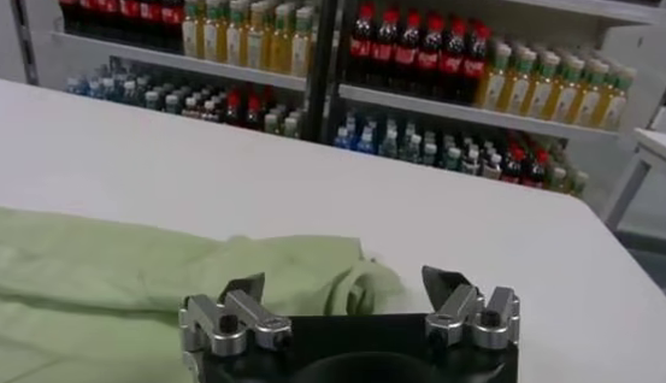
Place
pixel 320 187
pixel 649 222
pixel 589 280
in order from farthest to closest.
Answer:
1. pixel 649 222
2. pixel 320 187
3. pixel 589 280

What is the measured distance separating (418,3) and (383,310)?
1366 millimetres

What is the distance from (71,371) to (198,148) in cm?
34.7

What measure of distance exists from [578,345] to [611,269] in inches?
6.02

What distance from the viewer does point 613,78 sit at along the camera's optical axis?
1.20 metres

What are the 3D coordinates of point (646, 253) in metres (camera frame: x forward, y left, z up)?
(2.114, -1.688, -0.334)

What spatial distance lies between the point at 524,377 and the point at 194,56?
134.3 cm

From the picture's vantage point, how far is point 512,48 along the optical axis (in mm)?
1252

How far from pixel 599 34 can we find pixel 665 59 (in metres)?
0.38

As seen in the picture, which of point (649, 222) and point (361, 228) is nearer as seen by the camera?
point (361, 228)

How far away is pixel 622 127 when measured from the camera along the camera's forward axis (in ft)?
4.05

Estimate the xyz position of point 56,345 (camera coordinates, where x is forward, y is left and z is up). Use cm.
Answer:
(26.0, 18.1, -10.0)

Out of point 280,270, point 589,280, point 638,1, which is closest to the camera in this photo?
point 280,270

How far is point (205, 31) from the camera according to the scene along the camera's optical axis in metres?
1.30

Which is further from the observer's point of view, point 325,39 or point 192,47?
point 192,47

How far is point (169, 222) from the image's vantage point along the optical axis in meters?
0.39

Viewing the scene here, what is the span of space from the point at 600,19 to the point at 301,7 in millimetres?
1067

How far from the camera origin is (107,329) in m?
0.28

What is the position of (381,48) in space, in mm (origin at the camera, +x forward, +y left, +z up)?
(1251, -151, 447)

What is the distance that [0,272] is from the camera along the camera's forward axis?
1.001ft

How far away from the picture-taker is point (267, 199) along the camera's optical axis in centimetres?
45.8

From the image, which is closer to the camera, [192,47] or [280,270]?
[280,270]

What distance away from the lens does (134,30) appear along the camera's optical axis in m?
1.34
